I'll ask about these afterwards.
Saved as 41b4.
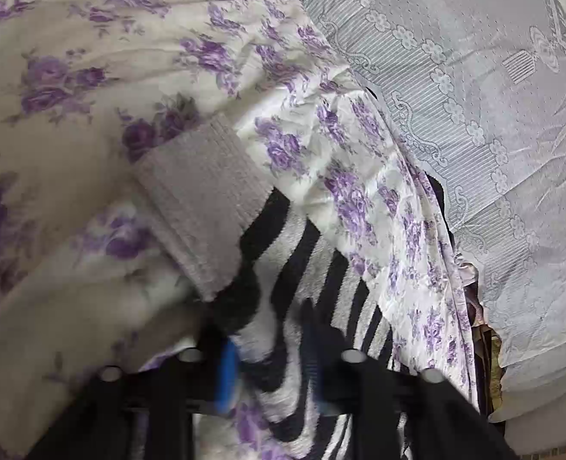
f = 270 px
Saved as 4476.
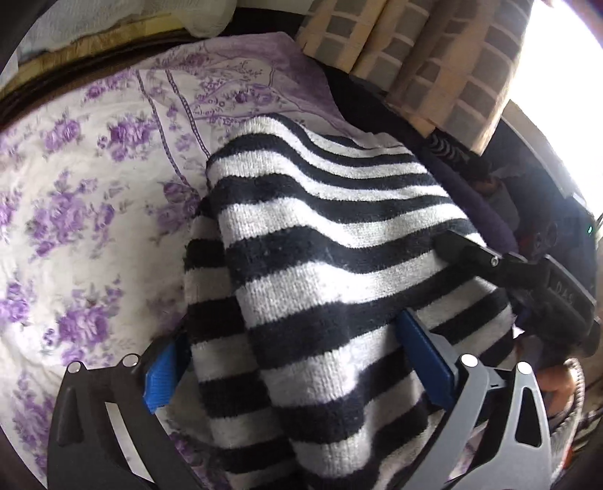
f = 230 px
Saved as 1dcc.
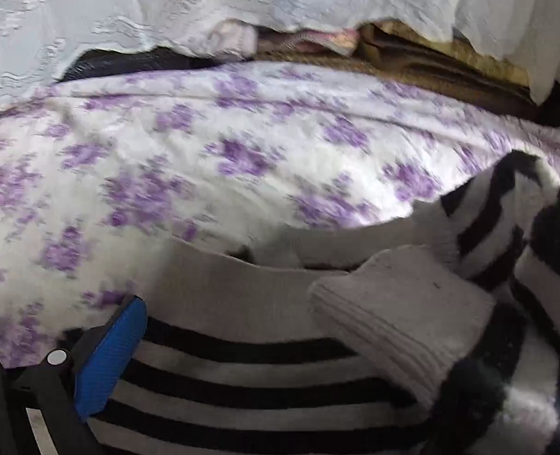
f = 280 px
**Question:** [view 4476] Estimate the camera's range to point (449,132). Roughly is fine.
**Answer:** That's 202 millimeters.

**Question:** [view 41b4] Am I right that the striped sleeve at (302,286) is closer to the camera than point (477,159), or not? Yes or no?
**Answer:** Yes

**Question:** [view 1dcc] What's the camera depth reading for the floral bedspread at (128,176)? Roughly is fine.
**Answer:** The floral bedspread at (128,176) sits about 214 millimeters away.

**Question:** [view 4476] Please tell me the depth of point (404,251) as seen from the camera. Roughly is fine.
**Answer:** Somewhere near 126 millimeters.

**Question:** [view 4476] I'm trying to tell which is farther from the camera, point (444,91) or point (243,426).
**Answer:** Farther: point (444,91)

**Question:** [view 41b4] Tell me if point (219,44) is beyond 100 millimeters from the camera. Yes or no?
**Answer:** Yes

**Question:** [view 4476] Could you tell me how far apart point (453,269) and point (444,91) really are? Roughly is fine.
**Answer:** I get 211 millimeters.

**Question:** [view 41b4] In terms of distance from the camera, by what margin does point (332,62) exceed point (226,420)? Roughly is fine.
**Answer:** By about 231 millimeters.

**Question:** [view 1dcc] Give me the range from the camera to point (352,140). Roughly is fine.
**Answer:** Maybe 242 millimeters.

